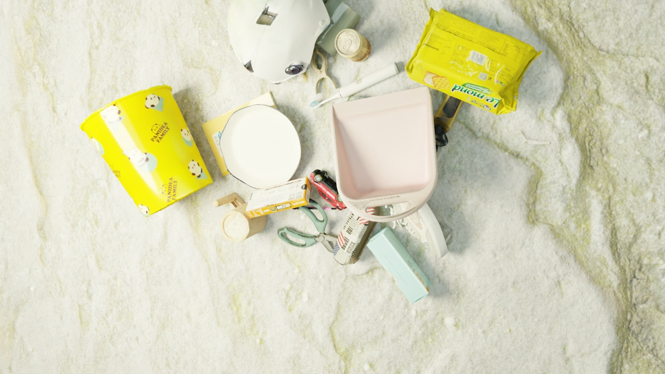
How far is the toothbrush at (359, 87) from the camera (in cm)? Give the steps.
Edge pixels: (310, 104), (398, 68)
Physical span across the line of sight ≈ 21.9 cm
Span in the image = √((398 − 310)² + (104 − 68)²) = 95 px
Focal length ≈ 480 px
Depth = focal length × physical span ÷ span in the image = 480 × 21.9 ÷ 95 = 110.7 cm
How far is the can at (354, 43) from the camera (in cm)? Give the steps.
Edge pixels: (334, 45), (370, 45)
Physical span across the line of sight ≈ 7.9 cm
Span in the image = 370 − 334 = 36 px
Depth = focal length × physical span ÷ span in the image = 480 × 7.9 ÷ 36 = 105.3 cm
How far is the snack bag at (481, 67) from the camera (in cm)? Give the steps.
Edge pixels: (419, 40), (521, 82)
Physical span across the line of sight ≈ 22.6 cm
Span in the image = √((521 − 419)² + (82 − 40)²) = 110 px
Depth = focal length × physical span ÷ span in the image = 480 × 22.6 ÷ 110 = 98.6 cm
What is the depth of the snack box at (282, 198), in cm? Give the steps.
Edge pixels: (247, 205), (310, 190)
Physical span across the line of sight ≈ 15.3 cm
Span in the image = √((310 − 247)² + (205 − 190)²) = 65 px
Depth = focal length × physical span ÷ span in the image = 480 × 15.3 ÷ 65 = 113.0 cm
